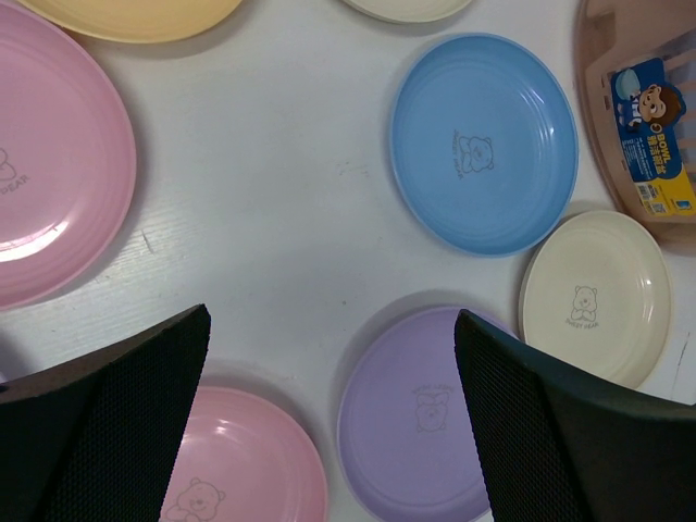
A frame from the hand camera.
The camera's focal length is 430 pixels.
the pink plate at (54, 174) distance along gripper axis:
14.9 centimetres
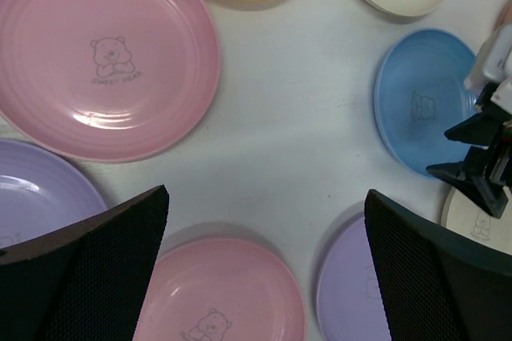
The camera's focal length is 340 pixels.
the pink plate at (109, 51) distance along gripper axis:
19.4 centimetres
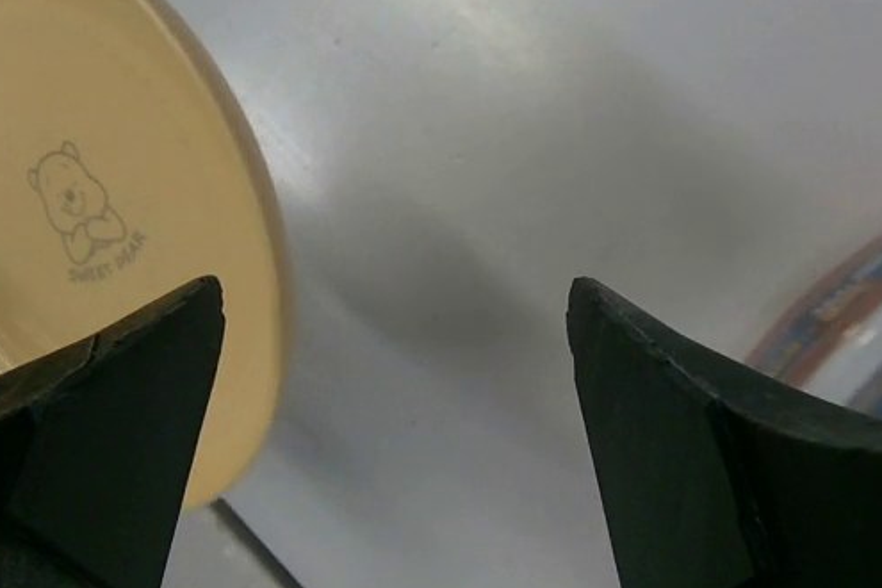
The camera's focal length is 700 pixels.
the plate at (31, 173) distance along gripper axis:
7.2 centimetres
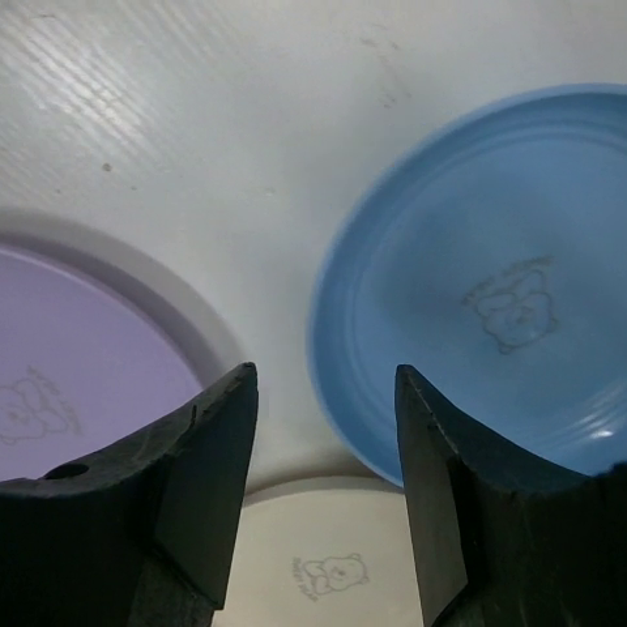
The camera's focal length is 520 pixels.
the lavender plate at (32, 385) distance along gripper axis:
4.5 centimetres
